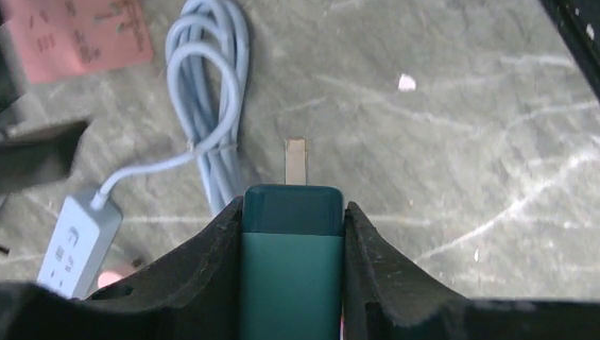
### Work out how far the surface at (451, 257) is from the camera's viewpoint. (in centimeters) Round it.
Depth: 26 centimetres.

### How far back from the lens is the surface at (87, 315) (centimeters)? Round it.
That's 4 centimetres.

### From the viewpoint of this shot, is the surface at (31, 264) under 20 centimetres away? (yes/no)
no

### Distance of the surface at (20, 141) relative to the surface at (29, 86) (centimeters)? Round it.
Best guess: 21 centimetres.

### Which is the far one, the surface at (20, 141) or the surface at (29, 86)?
The surface at (29, 86) is further away.

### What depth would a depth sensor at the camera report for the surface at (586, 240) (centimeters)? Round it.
The camera is 22 centimetres from the surface at (586, 240).

